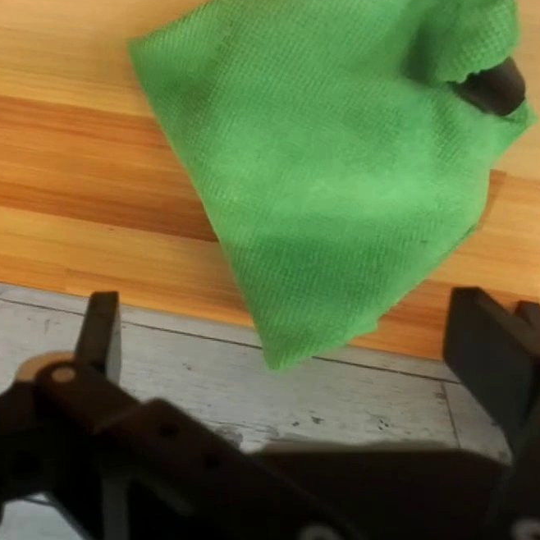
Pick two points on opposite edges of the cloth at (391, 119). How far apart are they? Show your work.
Physical size ≈ 12.6 cm
Endpoints: (203, 206), (514, 63)
Size in the image = sqrt((514 - 203)^2 + (206 - 63)^2) = 342 px
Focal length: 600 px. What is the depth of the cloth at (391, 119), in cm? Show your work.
Distance from the camera = focal length * physical size / size in the image = 600 * 12.6 / 342 = 22.1 cm
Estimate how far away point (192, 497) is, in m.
0.08
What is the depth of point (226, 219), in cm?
25.9
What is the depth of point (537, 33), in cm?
22.6
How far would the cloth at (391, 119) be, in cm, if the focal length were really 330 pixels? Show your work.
Distance from the camera = focal length * physical size / size in the image = 330 * 12.6 / 342 = 12.2 cm
